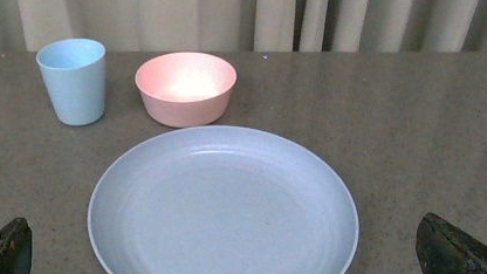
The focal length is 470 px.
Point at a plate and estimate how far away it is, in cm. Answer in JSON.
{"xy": [221, 224], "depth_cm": 40.8}
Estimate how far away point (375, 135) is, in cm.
52.8
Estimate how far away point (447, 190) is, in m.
0.450
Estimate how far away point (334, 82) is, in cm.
63.6
